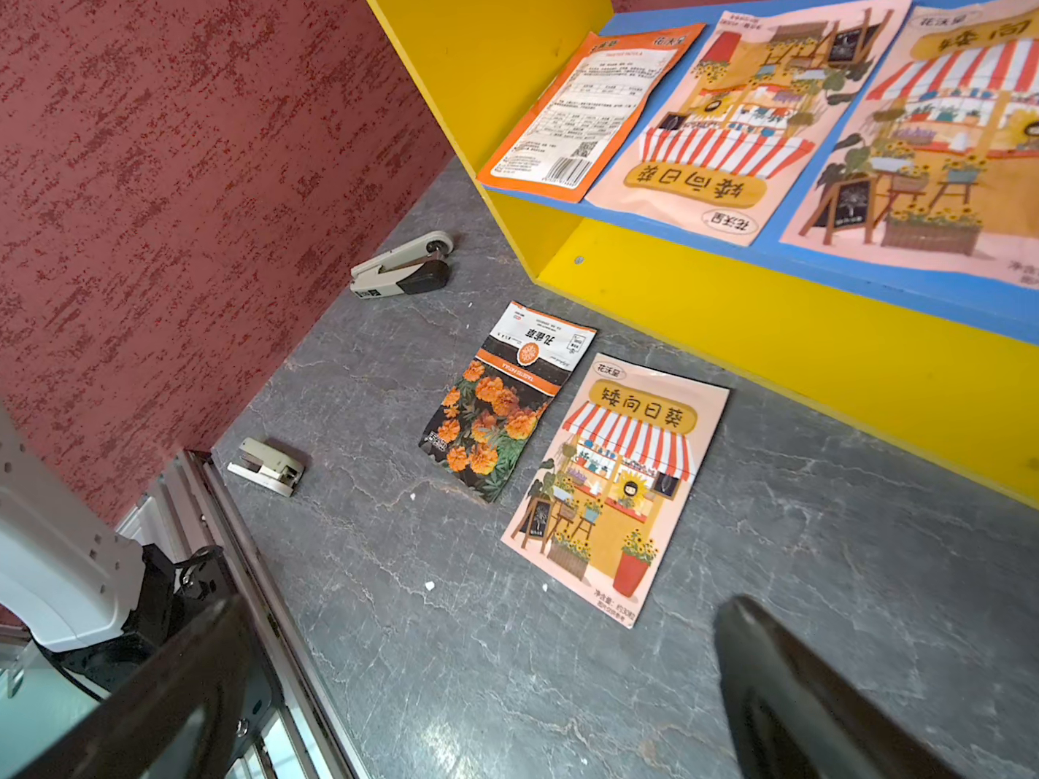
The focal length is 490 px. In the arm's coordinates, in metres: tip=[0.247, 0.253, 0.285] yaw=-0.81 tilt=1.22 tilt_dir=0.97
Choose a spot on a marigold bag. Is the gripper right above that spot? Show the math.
Marigold bag: at (502, 408)
Spot straight below the gripper: (704, 740)
Offset right in the picture ≈ -0.114 m
Offset up in the picture ≈ 0.237 m
Picture right, in the arm's axes = (cos(yaw), sin(yaw)) = (cos(-0.81), sin(-0.81)) = (0.689, -0.724)
Picture up, in the arm's axes = (-sin(yaw), cos(yaw)) = (0.724, 0.689)
Move = offset right × picture right + offset up × picture up = -0.114 × (0.689, -0.724) + 0.237 × (0.724, 0.689) = (0.093, 0.246) m
Goal = tip + move = (0.247, 0.253) + (0.093, 0.246) = (0.340, 0.499) m
Distance to move = √(0.093² + 0.246²) = 0.263 m
Lined up (within 0.02 m)? 0.263 ≥ 0.02, so no
